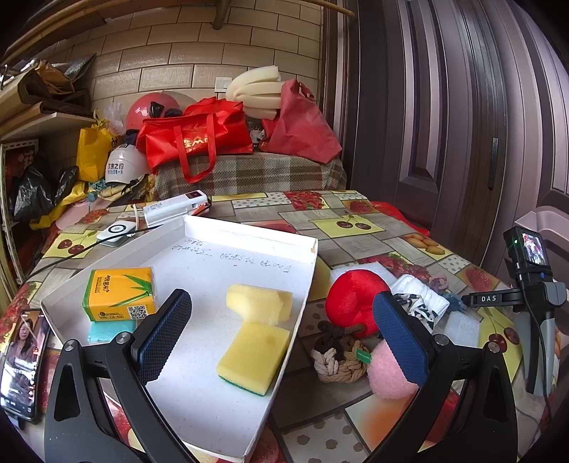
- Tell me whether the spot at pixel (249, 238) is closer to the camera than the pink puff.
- no
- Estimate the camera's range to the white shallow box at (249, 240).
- 353 millimetres
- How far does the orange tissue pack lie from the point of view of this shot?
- 145 millimetres
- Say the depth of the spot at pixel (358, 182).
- 890 millimetres
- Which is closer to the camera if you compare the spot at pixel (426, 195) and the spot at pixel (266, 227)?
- the spot at pixel (266, 227)
